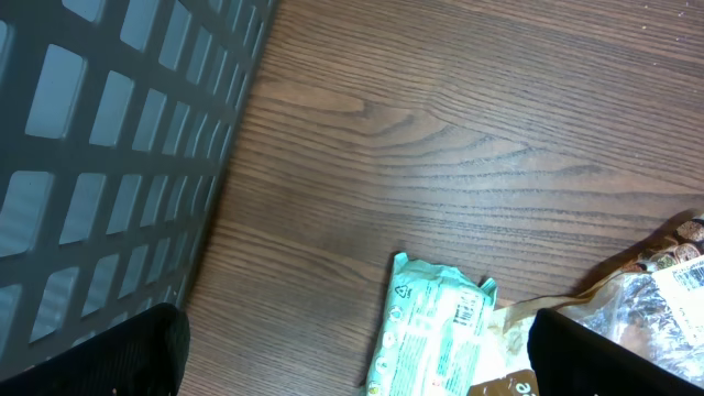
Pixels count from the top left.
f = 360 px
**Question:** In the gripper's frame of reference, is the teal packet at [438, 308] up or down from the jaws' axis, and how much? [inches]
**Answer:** Down 4.4 in.

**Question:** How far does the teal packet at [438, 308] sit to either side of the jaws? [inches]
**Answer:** Right 2.4 in.

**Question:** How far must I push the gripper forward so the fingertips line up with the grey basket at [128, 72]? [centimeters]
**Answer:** 6.6 cm.

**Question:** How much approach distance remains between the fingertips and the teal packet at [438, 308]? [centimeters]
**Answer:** 12.6 cm.

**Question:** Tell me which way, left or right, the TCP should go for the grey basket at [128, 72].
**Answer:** Left.

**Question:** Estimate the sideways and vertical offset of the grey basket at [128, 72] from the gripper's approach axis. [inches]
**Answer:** Left 3.2 in, up 2.2 in.

